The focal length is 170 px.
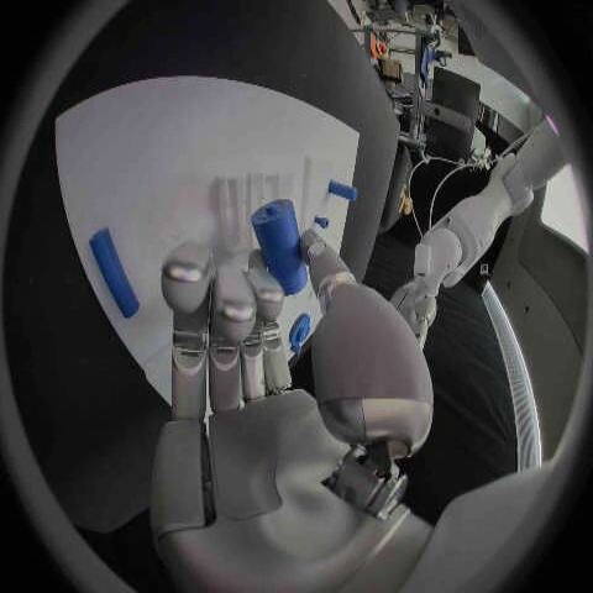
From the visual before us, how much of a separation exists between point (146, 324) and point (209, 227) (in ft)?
0.278

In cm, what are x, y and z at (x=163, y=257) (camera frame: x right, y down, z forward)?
(-9.9, -2.4, 10.5)

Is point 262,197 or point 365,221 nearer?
point 262,197

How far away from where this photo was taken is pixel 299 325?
1.045 ft

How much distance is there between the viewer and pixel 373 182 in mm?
387

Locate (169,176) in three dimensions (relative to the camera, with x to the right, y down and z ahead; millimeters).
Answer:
(-82, -65, 83)

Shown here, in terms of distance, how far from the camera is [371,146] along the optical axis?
0.295 m

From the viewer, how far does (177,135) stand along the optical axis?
74 mm

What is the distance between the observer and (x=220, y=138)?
3.82 inches

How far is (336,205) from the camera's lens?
26.4 cm

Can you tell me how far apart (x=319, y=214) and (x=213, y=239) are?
0.520ft

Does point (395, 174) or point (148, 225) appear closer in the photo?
point (148, 225)

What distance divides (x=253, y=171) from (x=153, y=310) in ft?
0.423

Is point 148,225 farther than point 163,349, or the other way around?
point 163,349

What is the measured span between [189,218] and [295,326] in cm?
24.5

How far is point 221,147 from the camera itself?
0.101 m

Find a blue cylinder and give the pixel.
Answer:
(281, 245)

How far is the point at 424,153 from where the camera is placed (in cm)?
74.4
